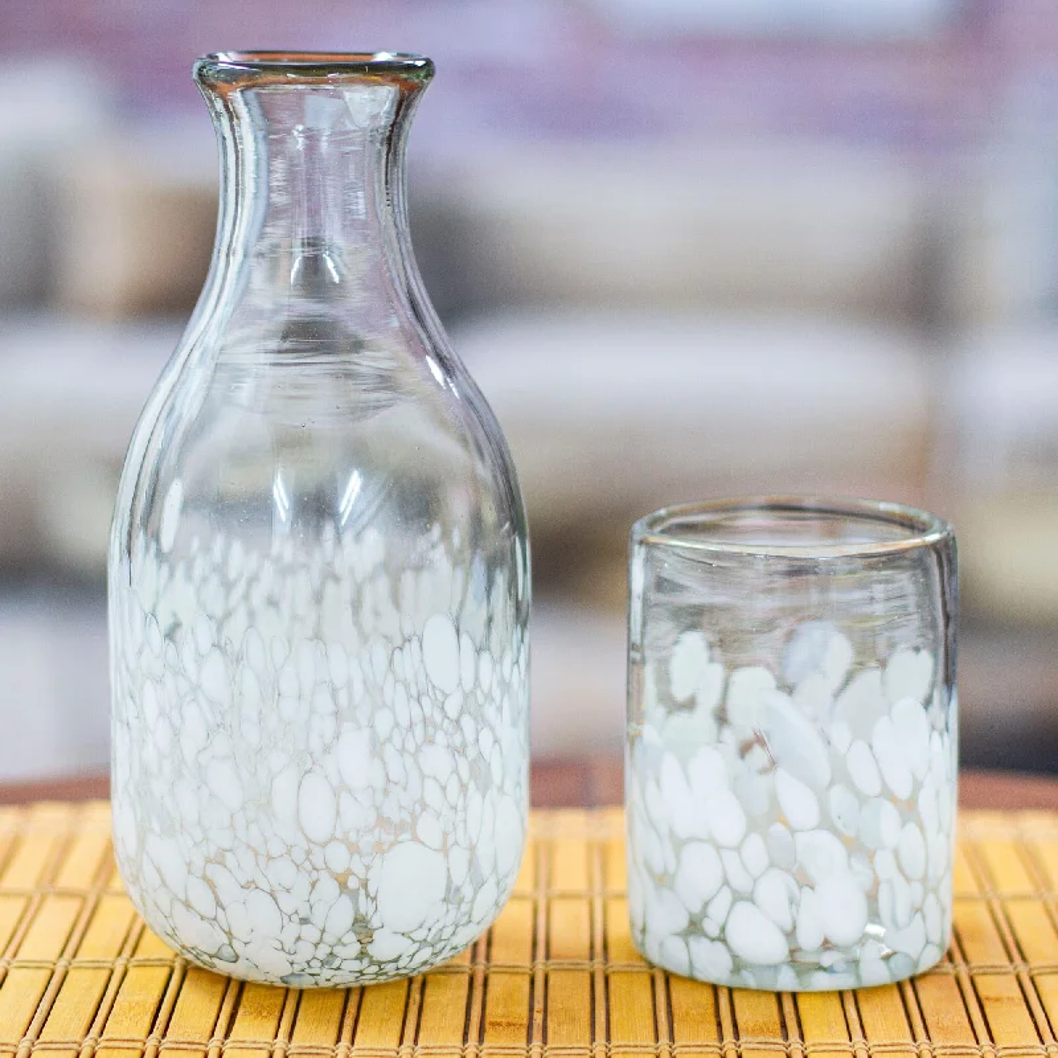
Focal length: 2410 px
Straight-line distance, the carafe neck at <311, 180> to the glass cup rim at <792, 505>: 14.8 cm.
The real-world length of the glass cup rim at <792, 505> comes to approximately 7.7 cm.
End to end, the carafe neck at <311, 180> spans about 5.8 cm.
The breadth of the carafe neck at <311, 180> is about 4.1 cm.
